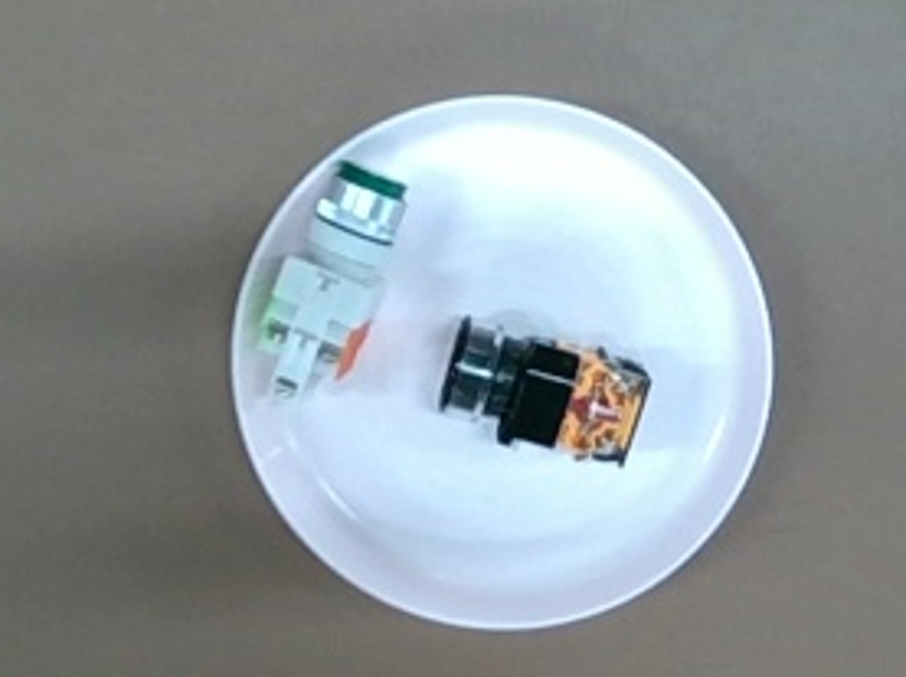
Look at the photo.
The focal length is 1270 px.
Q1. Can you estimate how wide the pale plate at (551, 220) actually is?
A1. 185 millimeters, roughly.

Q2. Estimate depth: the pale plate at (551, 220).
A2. 438 millimeters, roughly.

